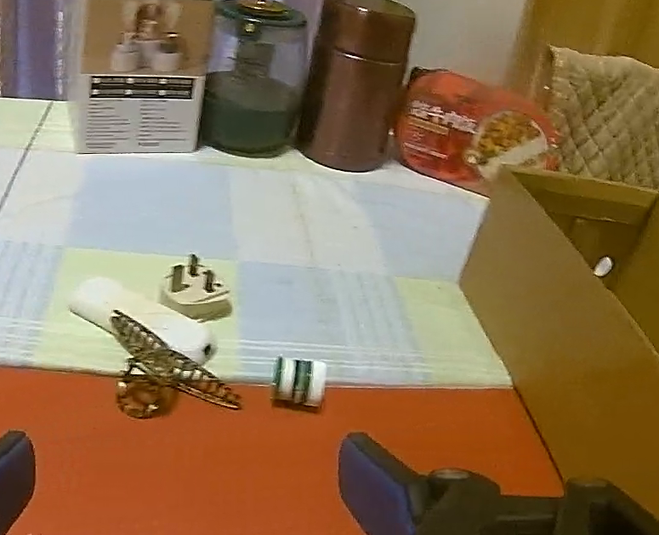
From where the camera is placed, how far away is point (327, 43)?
2.261ft

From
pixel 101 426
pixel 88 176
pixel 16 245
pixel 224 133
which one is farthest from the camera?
pixel 224 133

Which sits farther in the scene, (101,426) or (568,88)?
(568,88)

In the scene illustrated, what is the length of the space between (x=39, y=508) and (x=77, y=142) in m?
0.431

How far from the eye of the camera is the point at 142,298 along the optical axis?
46.2 centimetres

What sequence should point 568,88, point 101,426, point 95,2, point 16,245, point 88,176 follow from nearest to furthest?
point 101,426 → point 16,245 → point 95,2 → point 88,176 → point 568,88

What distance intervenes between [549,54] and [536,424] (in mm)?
552

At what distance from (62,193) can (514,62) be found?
24.96 inches

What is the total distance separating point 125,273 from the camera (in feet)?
1.656

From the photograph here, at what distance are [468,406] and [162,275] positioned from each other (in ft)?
0.890

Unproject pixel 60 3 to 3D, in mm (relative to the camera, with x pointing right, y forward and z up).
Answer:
(-626, 1361, 656)

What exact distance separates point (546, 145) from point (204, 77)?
0.421 m

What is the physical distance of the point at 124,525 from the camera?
32.7 centimetres

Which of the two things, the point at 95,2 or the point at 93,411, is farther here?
the point at 95,2

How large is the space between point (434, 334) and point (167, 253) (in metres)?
0.242

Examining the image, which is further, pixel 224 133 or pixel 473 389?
pixel 224 133

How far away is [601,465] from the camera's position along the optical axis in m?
0.398

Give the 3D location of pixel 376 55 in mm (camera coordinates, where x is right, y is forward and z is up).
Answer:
(59, 686, 234)

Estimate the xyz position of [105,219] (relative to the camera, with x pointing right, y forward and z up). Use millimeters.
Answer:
(-204, 558, 45)

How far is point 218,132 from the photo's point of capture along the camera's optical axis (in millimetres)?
704

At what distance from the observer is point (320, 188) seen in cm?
70.1

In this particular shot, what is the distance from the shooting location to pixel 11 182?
0.568 meters

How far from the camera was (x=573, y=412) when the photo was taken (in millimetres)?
434
